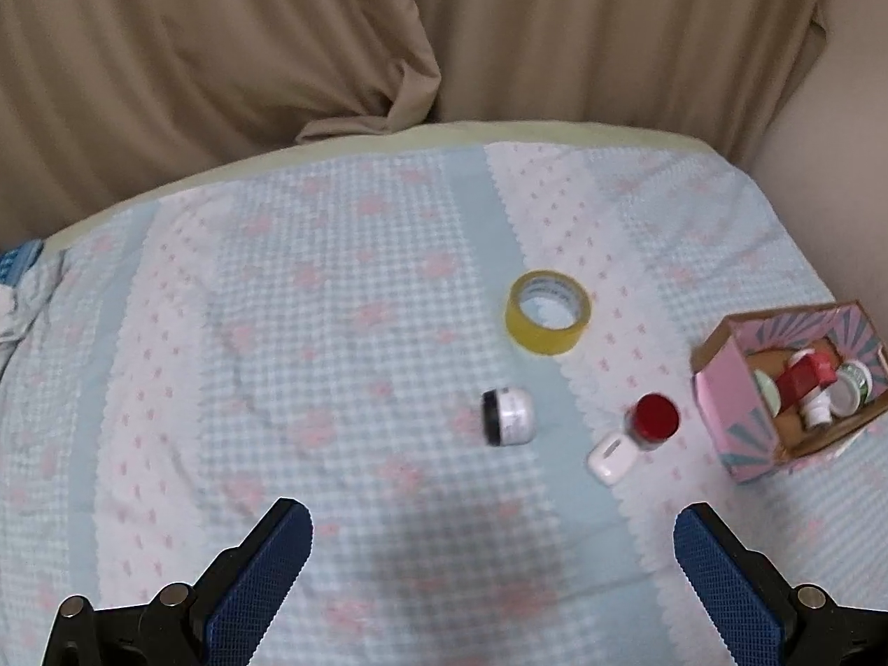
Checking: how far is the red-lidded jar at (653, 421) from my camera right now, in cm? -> I'd say 43.8 centimetres.
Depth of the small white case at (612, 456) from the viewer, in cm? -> That's 44.3 centimetres.
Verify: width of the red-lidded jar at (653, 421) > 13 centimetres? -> Nope
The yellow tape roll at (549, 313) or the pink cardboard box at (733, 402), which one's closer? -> The pink cardboard box sits closer.
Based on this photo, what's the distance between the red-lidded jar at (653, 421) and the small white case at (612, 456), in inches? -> Around 2.3 inches.
